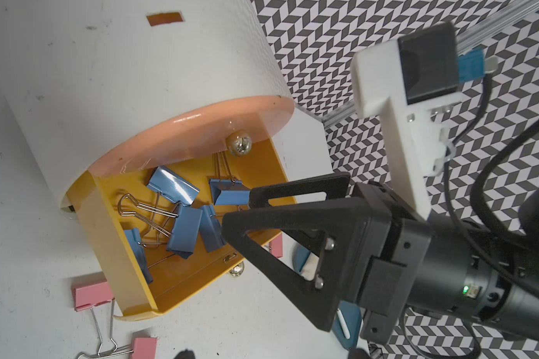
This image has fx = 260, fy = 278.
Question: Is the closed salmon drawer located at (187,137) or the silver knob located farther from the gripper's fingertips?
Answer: the silver knob

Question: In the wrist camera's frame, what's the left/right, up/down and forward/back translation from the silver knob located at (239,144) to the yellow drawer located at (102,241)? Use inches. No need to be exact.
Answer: left: 4 inches, down: 3 inches and back: 1 inch

